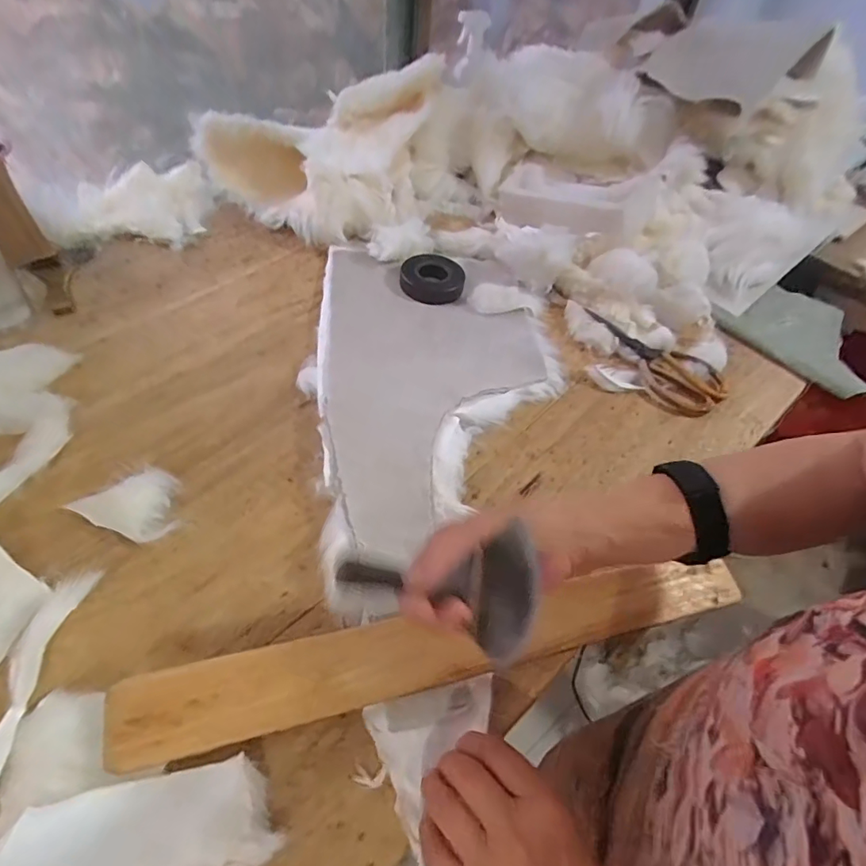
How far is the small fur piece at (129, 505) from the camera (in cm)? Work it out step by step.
Opposite edges: (89, 522), (179, 481)
Physical size ≈ 8.4 cm
Size in pixels = √((179 − 89)² + (522 − 481)²) = 99 px
Focal length ≈ 500 px
Distance from the camera = focal length × physical size ÷ size in pixels = 500 × 8.4 ÷ 99 = 42.4 cm
